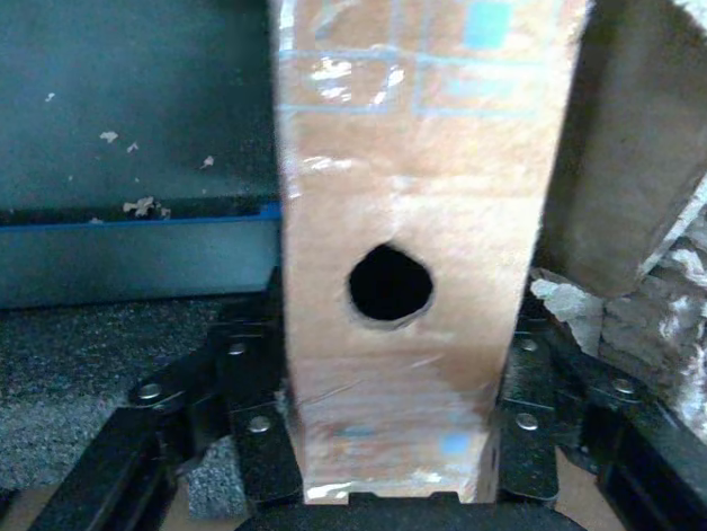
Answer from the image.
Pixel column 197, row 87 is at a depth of 22 cm.
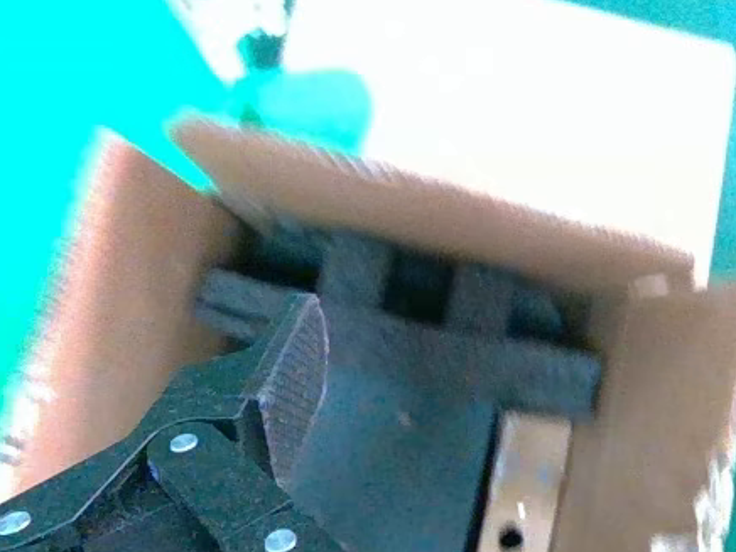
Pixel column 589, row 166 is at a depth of 47 cm.
